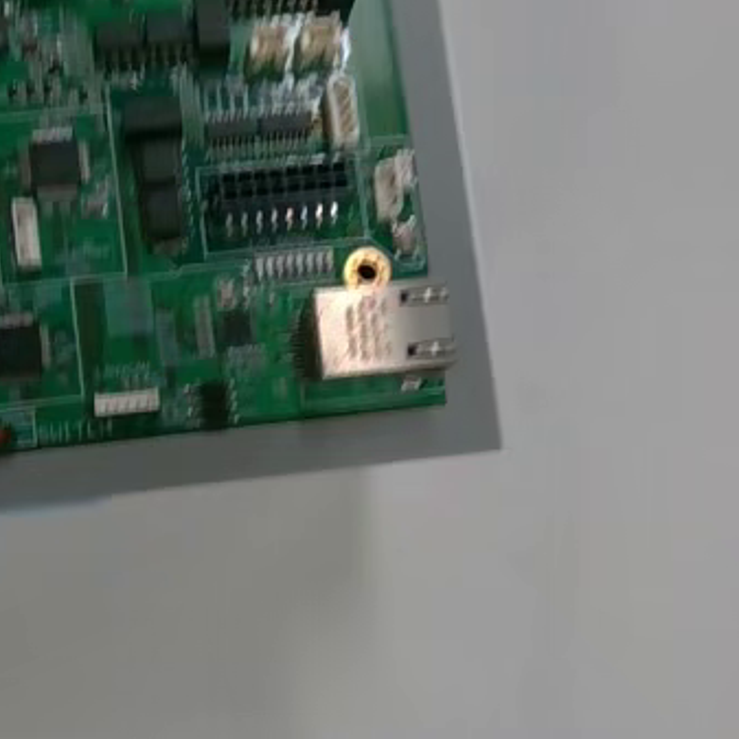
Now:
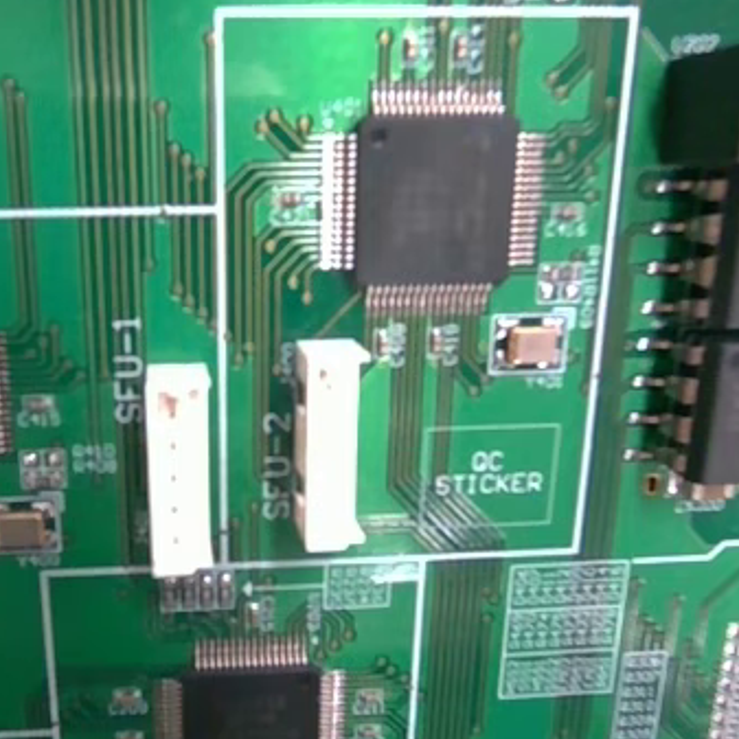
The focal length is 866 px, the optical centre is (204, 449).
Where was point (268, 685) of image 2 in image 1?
[20, 330]
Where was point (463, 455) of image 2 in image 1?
[79, 242]
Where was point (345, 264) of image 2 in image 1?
[30, 184]
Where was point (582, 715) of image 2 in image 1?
[144, 341]
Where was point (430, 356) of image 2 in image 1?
[62, 211]
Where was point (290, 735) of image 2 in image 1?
[30, 350]
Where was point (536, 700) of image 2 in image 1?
[124, 335]
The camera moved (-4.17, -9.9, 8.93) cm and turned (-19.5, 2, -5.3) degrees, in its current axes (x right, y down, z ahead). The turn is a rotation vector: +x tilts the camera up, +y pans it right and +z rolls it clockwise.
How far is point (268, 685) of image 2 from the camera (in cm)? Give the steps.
Same point in image 1: (20, 330)
Lens distortion: small
Corrected for the turn = (20, 330) rotated by (19.5, -2, 5.3) degrees = (-8, -22)
Disparity in y = -22 - 685 = -707 px
Pixels from centre = -22 - 449 = -471 px
Depth = (focal length · move down - pixels from centre · move ahead) / disparity = (866 · (-9.9) - (-471) · 8.93) / (-707) = (-8573.4 - (-4206.03)) / (-707) = -4367.37 / (-707) = 6.2 cm
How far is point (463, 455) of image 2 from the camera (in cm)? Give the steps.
Same point in image 1: (79, 242)
Lens distortion: small
Corrected for the turn = (79, 242) rotated by (19.5, -2, 5.3) degrees = (63, -129)
Disparity in y = -129 - 455 = -584 px
Pixels from centre = -129 - 449 = -578 px
Depth = (focal length · move down - pixels from centre · move ahead) / disparity = (866 · (-9.9) - (-578) · 8.93) / (-584) = (-8573.4 - (-5161.54)) / (-584) = -3411.86 / (-584) = 5.8 cm
